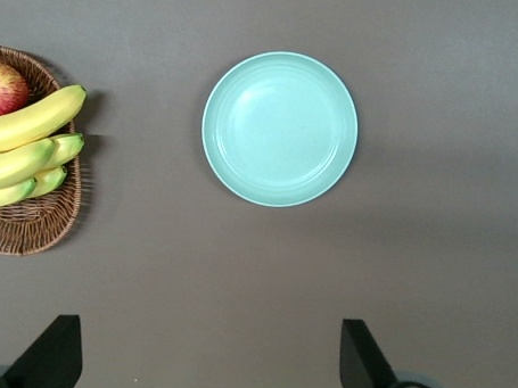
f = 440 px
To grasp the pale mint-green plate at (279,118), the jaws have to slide right.
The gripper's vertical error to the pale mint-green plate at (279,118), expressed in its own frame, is 10.3 cm up.
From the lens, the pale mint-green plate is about 58.2 cm away.
